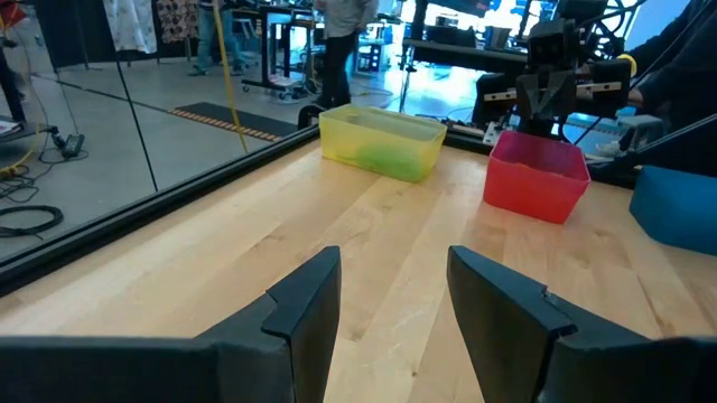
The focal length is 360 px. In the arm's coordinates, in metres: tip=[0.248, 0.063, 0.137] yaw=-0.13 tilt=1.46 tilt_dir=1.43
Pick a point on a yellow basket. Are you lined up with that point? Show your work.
Yellow basket: at (387, 141)
Going straight down, the gripper lands: below the image
Offset right in the image ≈ 0.036 m
Offset up in the image ≈ 0.430 m
Image right, in the arm's axes = (cos(yaw), sin(yaw)) = (cos(-0.13), sin(-0.13)) = (0.992, -0.130)
Image up, in the arm's axes = (-sin(yaw), cos(yaw)) = (0.130, 0.992)
Move = offset right * image right + offset up * image up = 0.036 * (0.992, -0.130) + 0.430 * (0.130, 0.992) = (0.092, 0.422) m
Goal = tip + move = (0.248, 0.063) + (0.092, 0.422) = (0.340, 0.485) m
Length of the move = sqrt(0.092^2 + 0.422^2) = 0.432 m
Lined up (within 0.02 m)? 0.432 >= 0.02, so no
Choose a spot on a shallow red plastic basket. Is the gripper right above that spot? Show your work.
Shallow red plastic basket: at (539, 177)
Going straight down, the gripper lands: below the image
Offset right in the image ≈ 0.229 m
Offset up in the image ≈ 0.346 m
Image right, in the arm's axes = (cos(yaw), sin(yaw)) = (cos(-0.13), sin(-0.13)) = (0.992, -0.130)
Image up, in the arm's axes = (-sin(yaw), cos(yaw)) = (0.130, 0.992)
Move = offset right * image right + offset up * image up = 0.229 * (0.992, -0.130) + 0.346 * (0.130, 0.992) = (0.272, 0.313) m
Goal = tip + move = (0.248, 0.063) + (0.272, 0.313) = (0.520, 0.376) m
Length of the move = sqrt(0.272^2 + 0.313^2) = 0.415 m
Lined up (within 0.02 m)? 0.415 >= 0.02, so no
